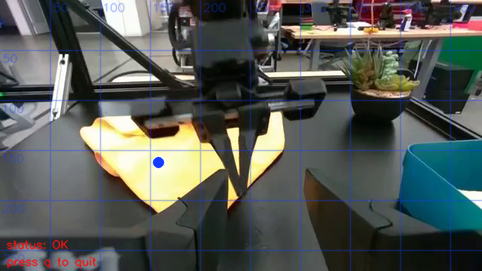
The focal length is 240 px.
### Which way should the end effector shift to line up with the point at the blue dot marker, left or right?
left

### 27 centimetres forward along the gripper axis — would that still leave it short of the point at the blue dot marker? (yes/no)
no

